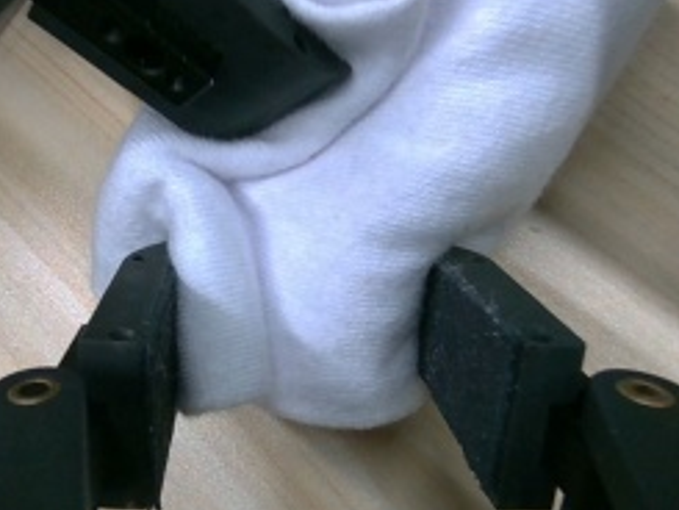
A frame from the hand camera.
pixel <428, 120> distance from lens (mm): 88
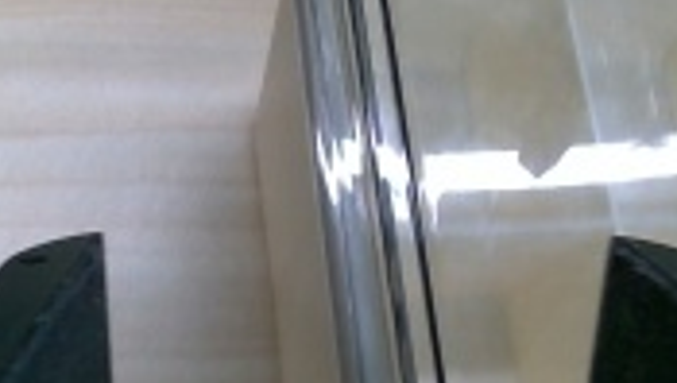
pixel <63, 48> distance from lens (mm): 199
